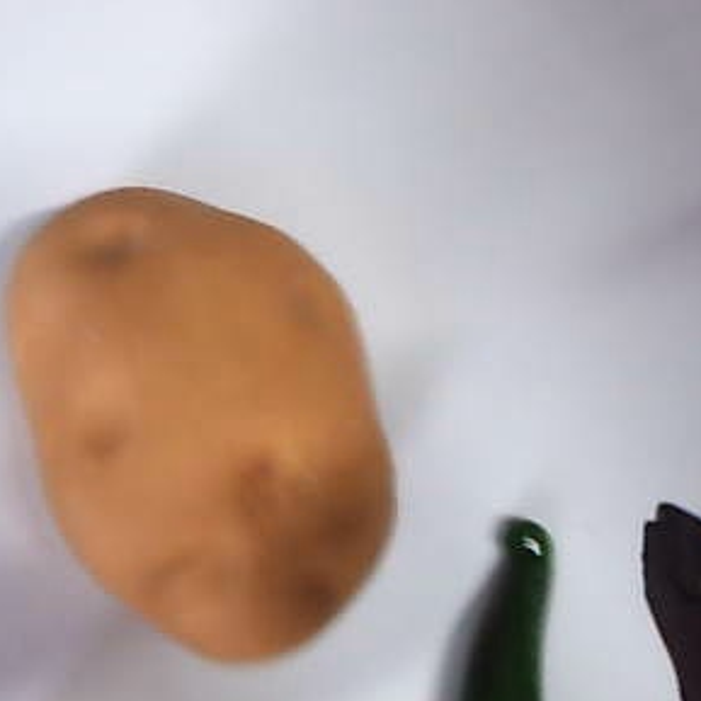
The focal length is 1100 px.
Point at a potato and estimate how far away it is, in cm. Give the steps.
Position in the image: (187, 352)
Opposite edges: (145, 190), (264, 655)
Apparent size = √((264 - 145)² + (655 - 190)²) = 480 px
Actual size ≈ 8.7 cm
Depth = focal length · actual size / apparent size = 1100 · 8.7 / 480 = 19.9 cm
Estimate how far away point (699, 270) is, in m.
0.291
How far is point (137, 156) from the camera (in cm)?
26.2
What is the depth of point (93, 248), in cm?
19.6
